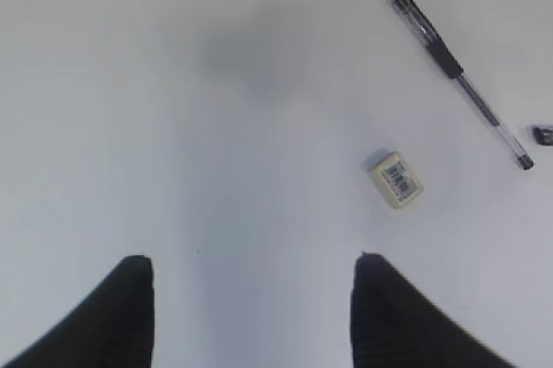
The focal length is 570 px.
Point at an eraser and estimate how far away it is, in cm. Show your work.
Position in the image: (395, 178)
Edge pixels: (381, 160), (410, 201)
Span in the image = √((410 − 381)² + (201 − 160)²) = 50 px
Actual span ≈ 3.2 cm
Distance from the camera = focal length × actual span / span in the image = 570 × 3.2 / 50 = 36.5 cm
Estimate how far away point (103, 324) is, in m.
0.09
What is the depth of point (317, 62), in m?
0.38
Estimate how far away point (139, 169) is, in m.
0.35
